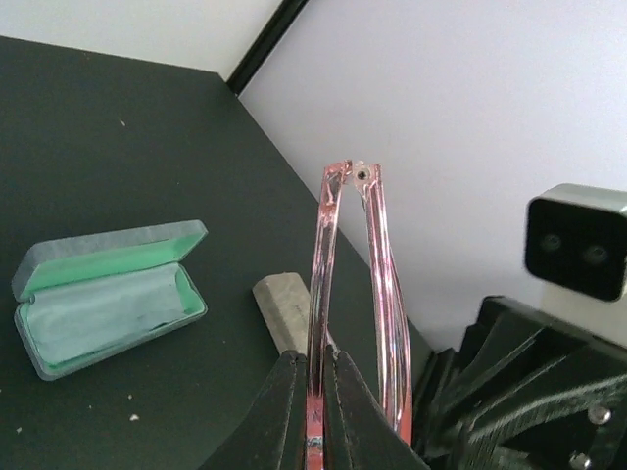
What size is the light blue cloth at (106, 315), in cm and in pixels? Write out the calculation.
Real size: about 13.9 cm
Opposite edges: (29, 331), (181, 300)
Size in the image = sqrt((181 - 29)^2 + (331 - 300)^2) = 155 px
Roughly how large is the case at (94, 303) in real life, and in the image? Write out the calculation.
Real size: about 16.3 cm
Opposite edges: (15, 315), (196, 289)
Size in the image = sqrt((196 - 15)^2 + (315 - 289)^2) = 183 px
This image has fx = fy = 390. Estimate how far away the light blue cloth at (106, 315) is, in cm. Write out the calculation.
Depth = focal length * real size / size in the image = 390 * 13.9 / 155 = 35.0 cm
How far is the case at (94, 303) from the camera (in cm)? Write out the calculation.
Depth = focal length * real size / size in the image = 390 * 16.3 / 183 = 34.7 cm
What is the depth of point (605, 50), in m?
0.558
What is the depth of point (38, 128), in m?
0.428
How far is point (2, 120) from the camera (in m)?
0.403
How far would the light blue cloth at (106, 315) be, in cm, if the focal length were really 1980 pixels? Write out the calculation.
Depth = focal length * real size / size in the image = 1980 * 13.9 / 155 = 177.6 cm
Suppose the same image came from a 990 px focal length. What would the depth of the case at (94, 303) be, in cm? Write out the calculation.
Depth = focal length * real size / size in the image = 990 * 16.3 / 183 = 88.2 cm
